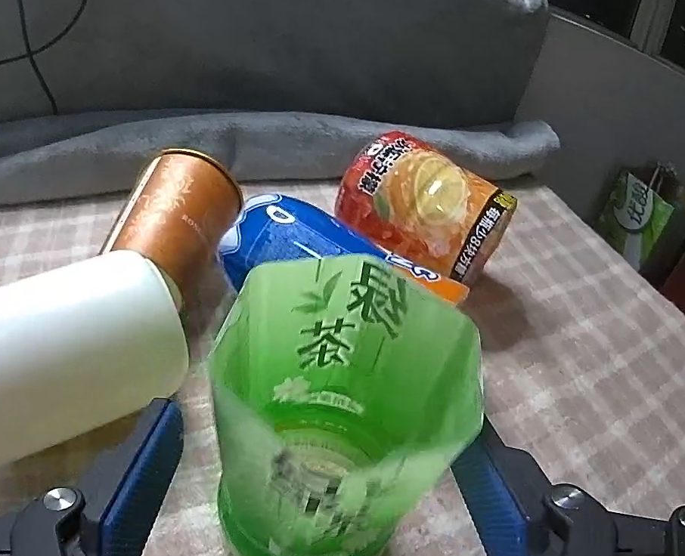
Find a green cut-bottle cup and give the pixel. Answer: (342,417)
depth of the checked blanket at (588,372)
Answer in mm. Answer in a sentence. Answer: From the lens, the checked blanket at (588,372) is about 273 mm away.
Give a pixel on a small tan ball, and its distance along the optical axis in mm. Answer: No small tan ball in view, so I can't say.
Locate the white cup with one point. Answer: (66,349)
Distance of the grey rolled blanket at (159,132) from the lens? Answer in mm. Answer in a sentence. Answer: Looking through the camera, the grey rolled blanket at (159,132) is about 327 mm away.
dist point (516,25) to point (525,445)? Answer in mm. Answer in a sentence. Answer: The actual distance between point (516,25) and point (525,445) is close to 415 mm.
